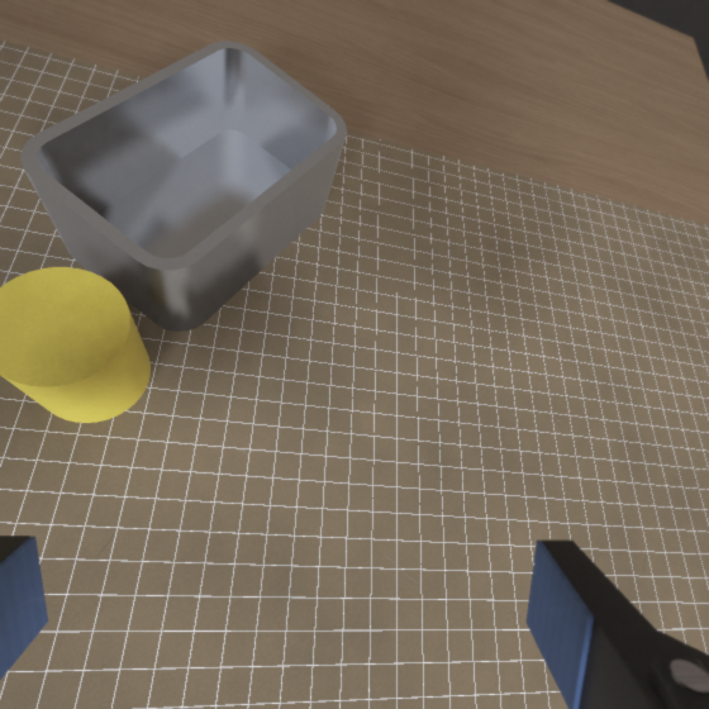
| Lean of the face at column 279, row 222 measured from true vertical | 0° |
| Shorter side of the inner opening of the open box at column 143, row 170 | 0.059 m |
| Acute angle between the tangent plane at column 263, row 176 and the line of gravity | 90° |
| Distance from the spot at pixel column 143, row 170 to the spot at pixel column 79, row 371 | 0.108 m |
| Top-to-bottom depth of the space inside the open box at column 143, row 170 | 0.041 m |
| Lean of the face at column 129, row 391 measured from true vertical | 0° |
